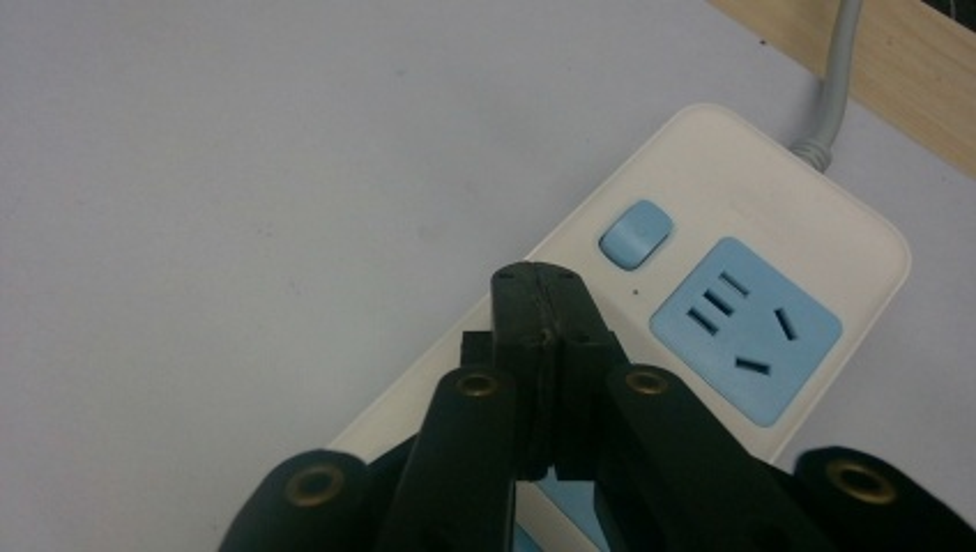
Prompt: How far should the jaws open to grab the blue socket panel near (744, 330)? Report lengths in centimetres. Round it.
Response: 3

Prompt: How far should the jaws open to grab the small blue rocker switch near (636, 233)? Report lengths in centimetres. Round it.
Response: 1

Prompt: Find the distance between the small blue rocker switch near (636, 233) and the camera. Report lengths in centimetres. Round it.
Response: 12

